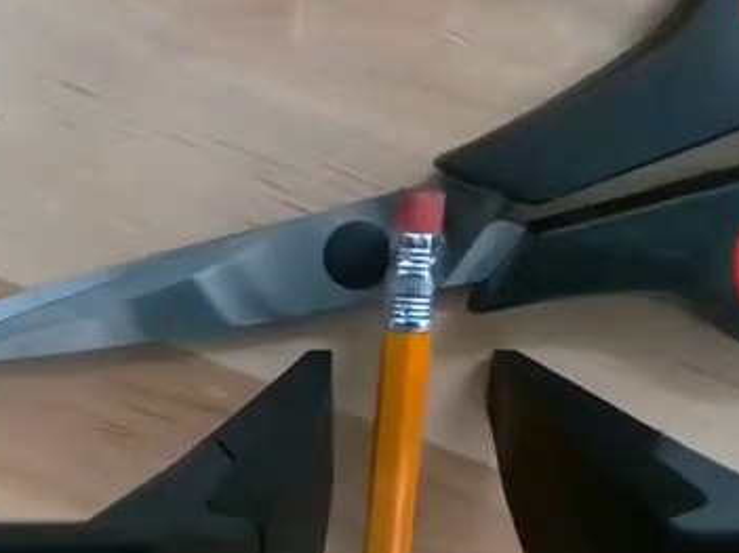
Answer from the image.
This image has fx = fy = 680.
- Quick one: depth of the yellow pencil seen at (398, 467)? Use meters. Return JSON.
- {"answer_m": 0.101}
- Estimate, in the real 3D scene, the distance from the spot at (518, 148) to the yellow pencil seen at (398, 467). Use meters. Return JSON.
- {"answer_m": 0.049}
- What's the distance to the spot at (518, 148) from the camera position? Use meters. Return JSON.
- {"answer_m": 0.093}
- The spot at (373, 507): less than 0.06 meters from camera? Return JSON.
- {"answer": false}
